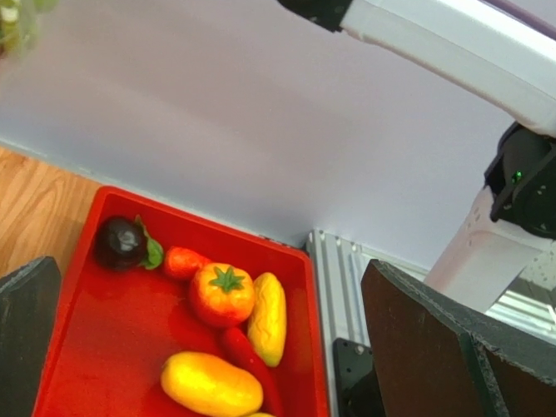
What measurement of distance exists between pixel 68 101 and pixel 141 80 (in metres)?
0.12

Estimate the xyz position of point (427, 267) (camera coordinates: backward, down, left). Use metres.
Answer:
(-0.980, 0.103, -0.256)

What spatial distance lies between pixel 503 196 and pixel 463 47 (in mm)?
133

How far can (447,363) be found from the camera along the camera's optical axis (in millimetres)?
100

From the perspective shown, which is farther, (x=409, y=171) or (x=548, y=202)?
(x=409, y=171)

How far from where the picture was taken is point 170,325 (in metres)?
0.63

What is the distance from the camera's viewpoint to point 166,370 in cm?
54.2

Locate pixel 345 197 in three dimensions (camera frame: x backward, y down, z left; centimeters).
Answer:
(-86.9, -1.7, -10.2)

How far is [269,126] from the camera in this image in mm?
779

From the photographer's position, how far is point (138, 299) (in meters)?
0.64

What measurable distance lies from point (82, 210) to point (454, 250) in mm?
459

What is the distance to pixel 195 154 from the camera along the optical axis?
805mm

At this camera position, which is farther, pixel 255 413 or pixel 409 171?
pixel 409 171

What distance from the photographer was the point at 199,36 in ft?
2.25

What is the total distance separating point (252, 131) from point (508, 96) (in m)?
0.42

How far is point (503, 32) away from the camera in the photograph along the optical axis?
15.19 inches

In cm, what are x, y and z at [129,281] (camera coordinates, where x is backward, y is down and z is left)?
(-65.0, 9.0, 18.4)

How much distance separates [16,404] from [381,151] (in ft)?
2.44

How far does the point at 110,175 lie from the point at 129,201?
0.21 meters

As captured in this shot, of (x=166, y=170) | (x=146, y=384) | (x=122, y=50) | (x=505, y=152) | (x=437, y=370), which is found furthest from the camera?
(x=166, y=170)

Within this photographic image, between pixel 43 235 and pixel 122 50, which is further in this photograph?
pixel 122 50

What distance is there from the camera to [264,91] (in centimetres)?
73.9

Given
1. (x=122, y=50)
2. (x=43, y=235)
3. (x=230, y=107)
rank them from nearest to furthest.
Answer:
(x=43, y=235) → (x=122, y=50) → (x=230, y=107)
